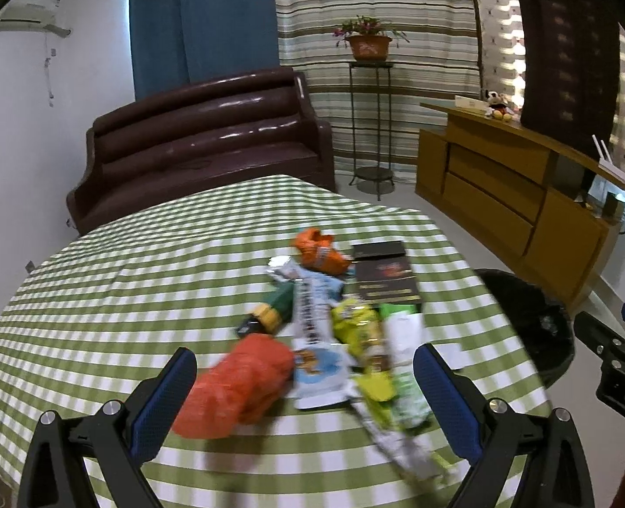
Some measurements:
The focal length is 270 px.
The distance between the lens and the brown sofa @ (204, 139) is 180.0 cm.
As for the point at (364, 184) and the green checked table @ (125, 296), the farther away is the point at (364, 184).
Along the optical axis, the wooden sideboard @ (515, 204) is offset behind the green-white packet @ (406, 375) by 84.5 cm.
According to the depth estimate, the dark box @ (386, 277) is 23.3 cm from the camera.
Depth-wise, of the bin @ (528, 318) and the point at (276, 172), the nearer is the bin @ (528, 318).
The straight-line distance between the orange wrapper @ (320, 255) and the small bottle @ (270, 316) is 7.8 cm.
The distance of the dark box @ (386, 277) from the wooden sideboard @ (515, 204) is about 120.6 cm.
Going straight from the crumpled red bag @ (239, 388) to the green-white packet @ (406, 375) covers 10.0 cm.
